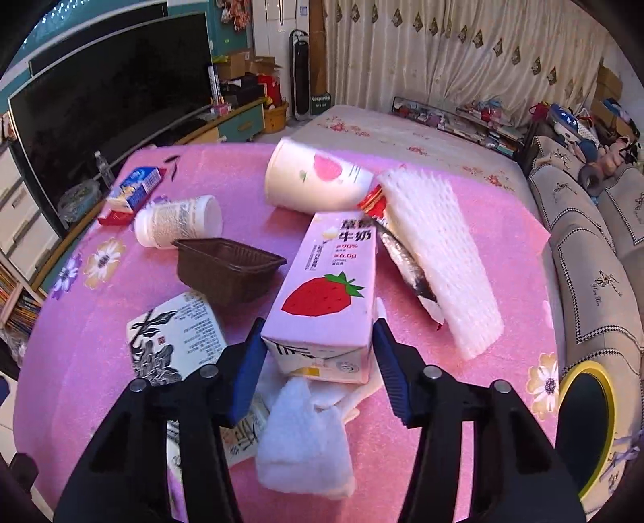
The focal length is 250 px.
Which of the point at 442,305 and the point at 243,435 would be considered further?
the point at 442,305

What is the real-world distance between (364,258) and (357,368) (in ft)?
0.193

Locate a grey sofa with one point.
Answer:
[596,262]

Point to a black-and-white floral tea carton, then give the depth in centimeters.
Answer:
(177, 338), 13.1 centimeters

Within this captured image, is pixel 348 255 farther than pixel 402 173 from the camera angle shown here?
No

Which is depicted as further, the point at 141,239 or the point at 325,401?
the point at 141,239

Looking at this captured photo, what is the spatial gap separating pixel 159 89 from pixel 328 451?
1.927m

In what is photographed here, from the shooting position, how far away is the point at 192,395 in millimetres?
61

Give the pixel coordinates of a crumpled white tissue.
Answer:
(302, 439)

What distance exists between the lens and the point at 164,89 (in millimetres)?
1114

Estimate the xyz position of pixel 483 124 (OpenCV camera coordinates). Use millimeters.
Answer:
(1462, -1243, 1588)

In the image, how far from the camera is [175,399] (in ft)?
0.201

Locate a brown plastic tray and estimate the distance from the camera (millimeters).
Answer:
[230, 268], 136 millimeters

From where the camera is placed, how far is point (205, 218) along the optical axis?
0.647 feet

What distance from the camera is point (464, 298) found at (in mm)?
148

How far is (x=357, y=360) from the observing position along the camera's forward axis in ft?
0.330

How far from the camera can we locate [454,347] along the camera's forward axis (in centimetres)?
15.9

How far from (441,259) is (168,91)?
1.912m

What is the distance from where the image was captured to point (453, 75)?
5.340 ft

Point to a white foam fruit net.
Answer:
[439,258]

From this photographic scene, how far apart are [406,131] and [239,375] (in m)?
2.038

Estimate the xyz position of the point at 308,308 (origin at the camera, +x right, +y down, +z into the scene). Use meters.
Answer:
(-0.005, 0.020, 0.111)

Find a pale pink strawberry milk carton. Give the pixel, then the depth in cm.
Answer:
(326, 290), 11.8 cm
